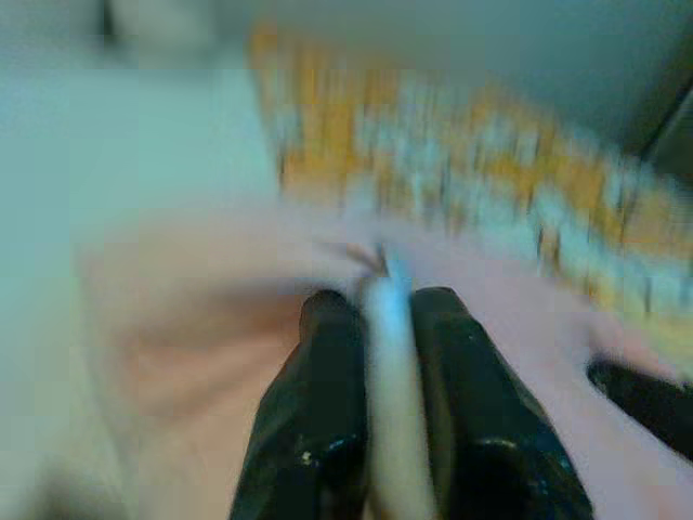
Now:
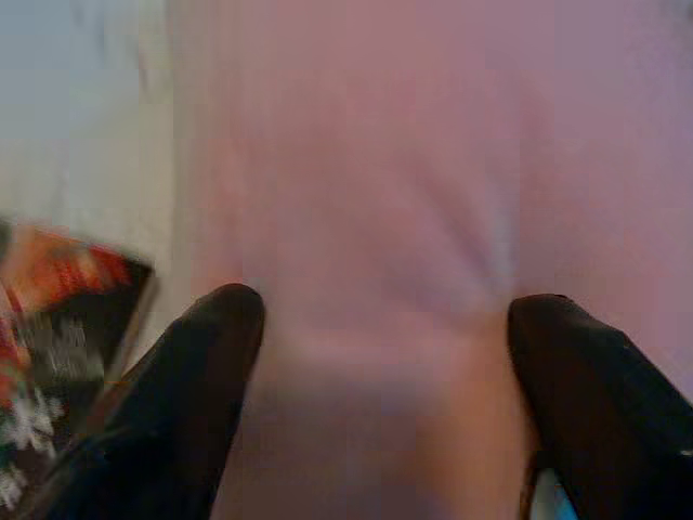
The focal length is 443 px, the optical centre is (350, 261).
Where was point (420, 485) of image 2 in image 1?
out of view
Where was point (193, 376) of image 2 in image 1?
on the gripper
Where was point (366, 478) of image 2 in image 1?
out of view
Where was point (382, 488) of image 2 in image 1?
out of view
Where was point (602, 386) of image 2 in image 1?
on the gripper
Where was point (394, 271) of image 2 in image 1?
out of view
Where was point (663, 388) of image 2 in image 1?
on the gripper
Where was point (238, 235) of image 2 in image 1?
out of view
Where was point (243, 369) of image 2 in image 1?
on the gripper
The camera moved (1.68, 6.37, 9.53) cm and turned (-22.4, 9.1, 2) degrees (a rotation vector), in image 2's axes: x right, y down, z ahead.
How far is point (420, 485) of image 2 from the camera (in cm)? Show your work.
Match in image 1: out of view, so can't triangulate
Estimated depth ≈ 9.1 cm
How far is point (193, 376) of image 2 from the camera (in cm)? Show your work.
Match in image 1: it moves with the camera, so can't triangulate
Estimated depth ≈ 6.5 cm
